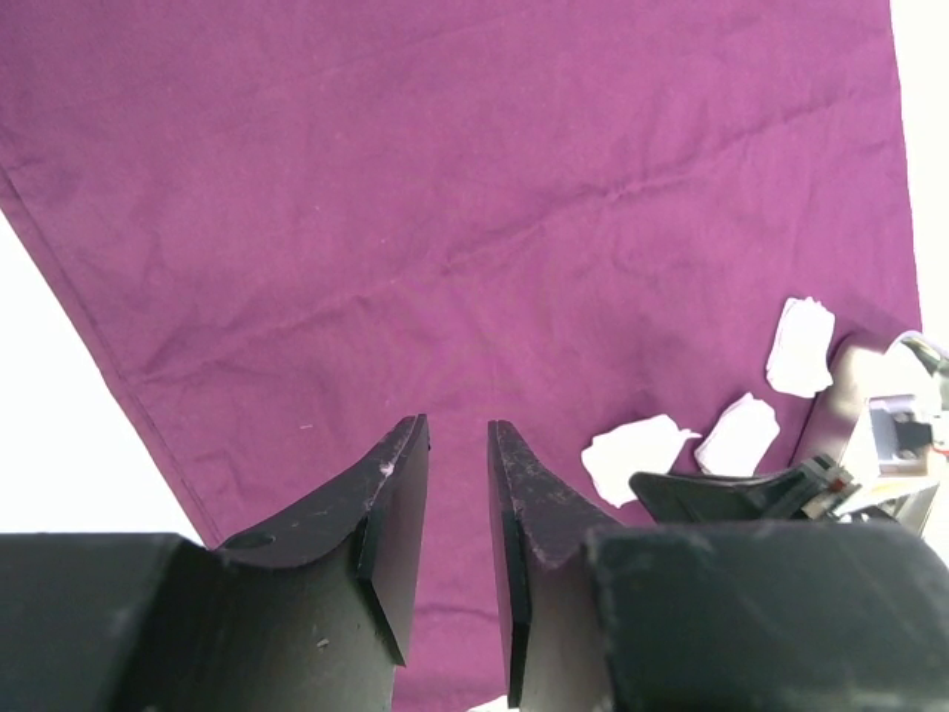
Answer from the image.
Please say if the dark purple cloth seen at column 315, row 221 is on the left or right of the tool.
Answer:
Left.
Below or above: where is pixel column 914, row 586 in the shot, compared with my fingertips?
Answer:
Below.
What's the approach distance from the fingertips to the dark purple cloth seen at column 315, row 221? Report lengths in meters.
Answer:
0.180 m.
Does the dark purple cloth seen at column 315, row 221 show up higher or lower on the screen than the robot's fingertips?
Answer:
Higher.
